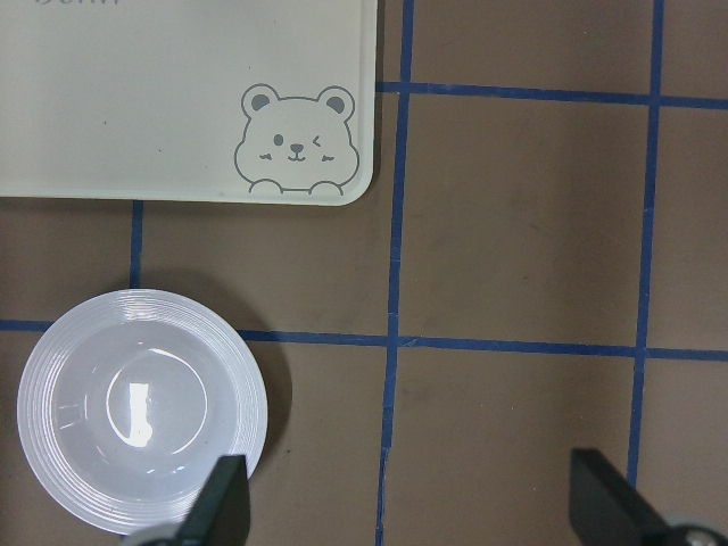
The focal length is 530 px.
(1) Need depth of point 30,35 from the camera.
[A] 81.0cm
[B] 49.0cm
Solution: [B] 49.0cm
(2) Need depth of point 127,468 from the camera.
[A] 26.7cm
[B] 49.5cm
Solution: [B] 49.5cm
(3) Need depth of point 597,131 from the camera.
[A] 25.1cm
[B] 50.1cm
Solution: [B] 50.1cm
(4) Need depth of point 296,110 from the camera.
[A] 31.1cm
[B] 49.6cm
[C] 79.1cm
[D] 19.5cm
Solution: [B] 49.6cm
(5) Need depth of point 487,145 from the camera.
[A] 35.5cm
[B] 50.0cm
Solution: [B] 50.0cm
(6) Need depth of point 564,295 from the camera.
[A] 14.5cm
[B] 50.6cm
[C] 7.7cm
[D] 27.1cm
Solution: [B] 50.6cm
